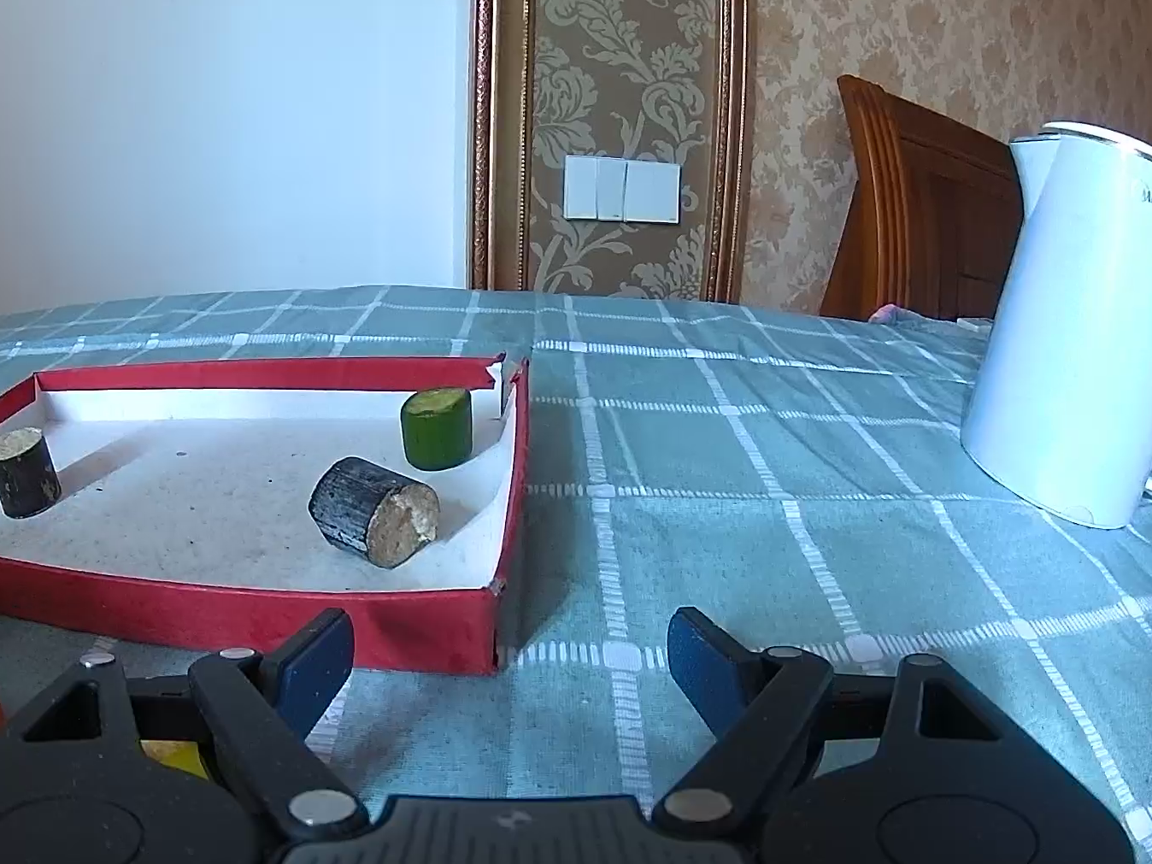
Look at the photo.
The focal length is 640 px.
To put the wooden headboard @ 933,222 where the green fruit @ 434,419 is, should it go right or left in the photo? Answer: left
Robot gripper fingers open to 0.02 m: is the green fruit @ 434,419 narrow enough to fit between them? Yes or no? Answer: no
Is the green fruit @ 434,419 farther from the camera than the wooden headboard @ 933,222? Answer farther if so, closer if not. Answer: closer
Which way, up or down in the image, would the wooden headboard @ 933,222 have to slide to end up at the green fruit @ 434,419? Answer: down
